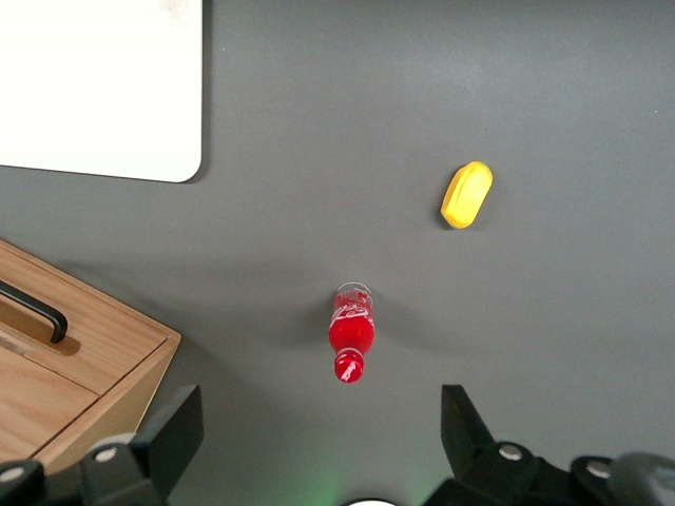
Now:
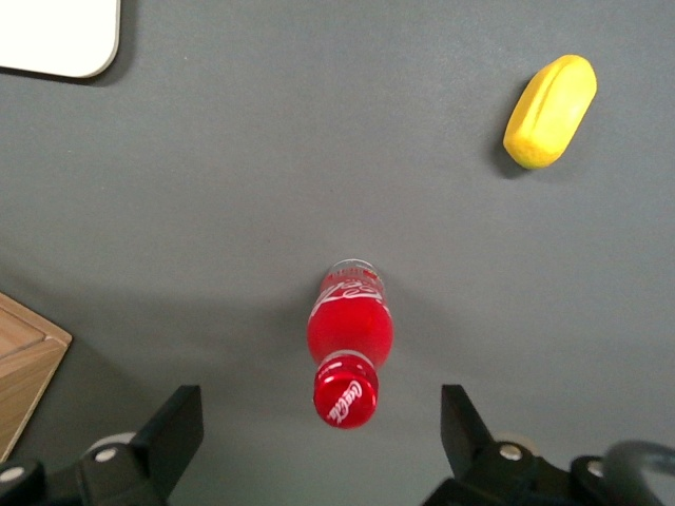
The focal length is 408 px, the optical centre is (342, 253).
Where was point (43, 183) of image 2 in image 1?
[159, 244]
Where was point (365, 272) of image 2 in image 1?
[359, 294]
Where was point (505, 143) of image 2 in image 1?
[441, 212]
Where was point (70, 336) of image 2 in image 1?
[180, 335]
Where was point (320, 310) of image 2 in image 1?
[334, 324]
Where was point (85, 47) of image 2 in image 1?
[182, 163]
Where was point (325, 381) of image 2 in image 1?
[339, 362]
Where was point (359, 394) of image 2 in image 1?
[354, 368]
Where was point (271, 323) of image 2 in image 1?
[304, 321]
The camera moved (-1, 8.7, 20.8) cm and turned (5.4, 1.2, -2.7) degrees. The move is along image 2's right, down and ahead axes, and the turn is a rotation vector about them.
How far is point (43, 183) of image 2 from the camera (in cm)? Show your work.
Match in image 1: (159, 244)
Lens distortion: small
Without the rotation = (159, 244) rotated by (-5.4, -1.2, 2.7) degrees = (148, 274)
Parallax in x = 148 − 43 = 105 px
Pixels from centre = 148 − 342 = -194 px
Depth = (focal length × move right − pixels from centre × move ahead) / parallax = (408 × (-1) − (-194) × 20.8) / 105 = (-408 − (-4035.2)) / 105 = 3627.2 / 105 = 34.5 cm
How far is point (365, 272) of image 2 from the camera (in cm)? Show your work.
Match in image 1: (359, 294)
Lens distortion: small
Without the rotation = (359, 294) rotated by (-5.4, -1.2, 2.7) degrees = (348, 334)
Parallax in y = 334 − 272 = 62 px
Pixels from centre = 334 − 253 = 81 px
Depth = (focal length × move down − pixels from centre × move ahead) / parallax = (408 × 8.7 − 81 × 20.8) / 62 = (3549.6 − 1684.8) / 62 = 1864.8 / 62 = 30.1 cm
